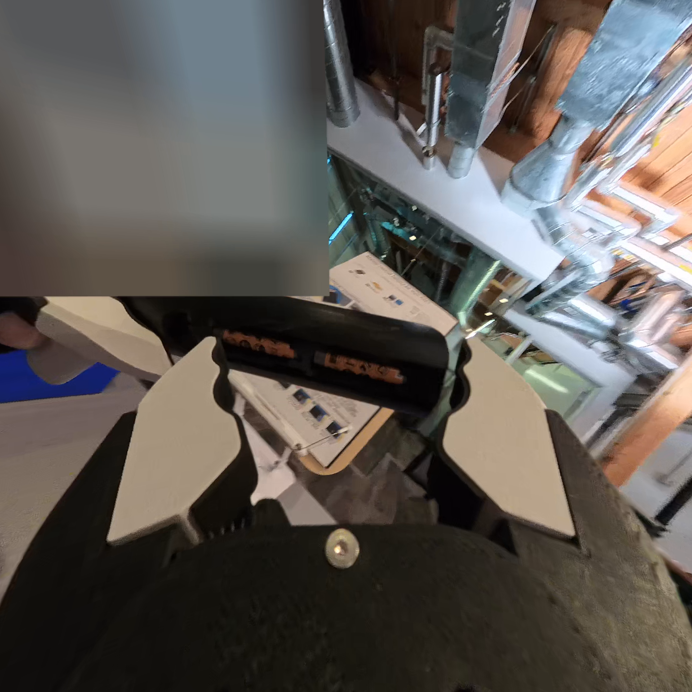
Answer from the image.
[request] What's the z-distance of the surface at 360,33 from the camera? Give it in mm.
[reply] The camera is 2948 millimetres from the surface at 360,33.
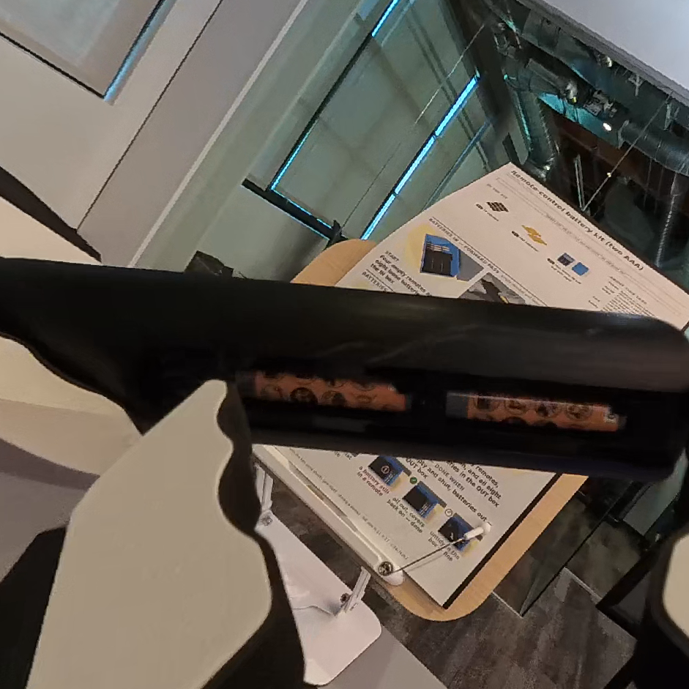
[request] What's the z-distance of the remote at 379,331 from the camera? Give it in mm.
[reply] The camera is 134 millimetres from the remote at 379,331.
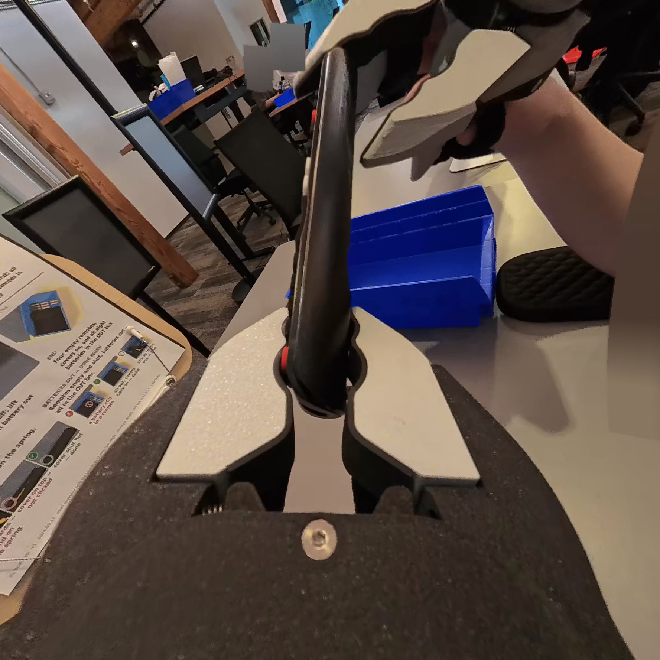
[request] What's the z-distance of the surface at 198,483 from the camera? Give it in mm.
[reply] The camera is 61 millimetres from the surface at 198,483.
